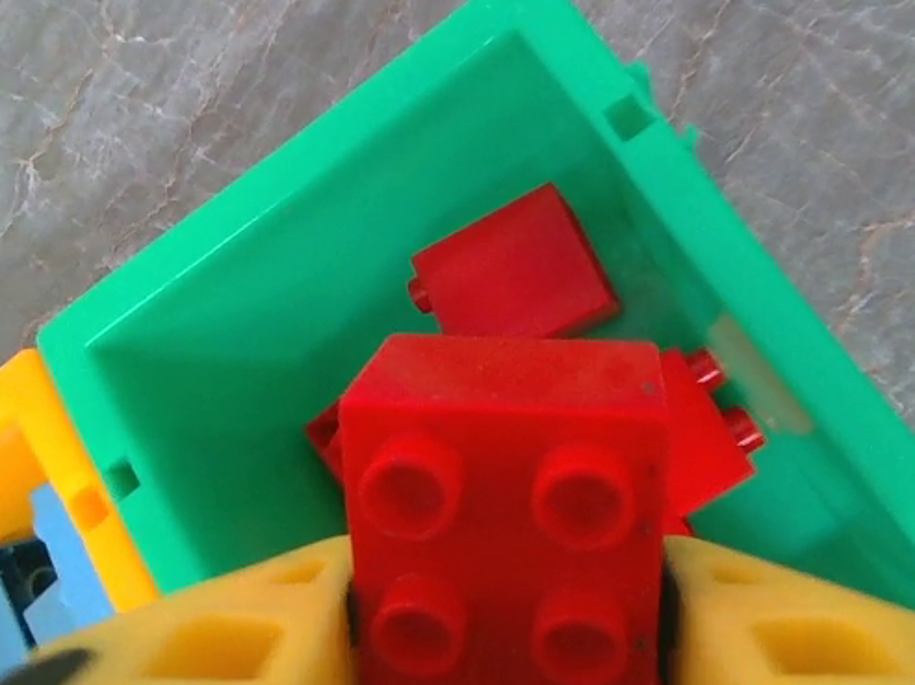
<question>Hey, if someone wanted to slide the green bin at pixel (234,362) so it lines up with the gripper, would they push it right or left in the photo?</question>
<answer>right</answer>
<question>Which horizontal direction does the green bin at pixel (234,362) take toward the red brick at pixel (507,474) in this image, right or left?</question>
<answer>right</answer>
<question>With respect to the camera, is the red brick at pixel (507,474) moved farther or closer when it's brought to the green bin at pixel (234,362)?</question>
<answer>farther</answer>
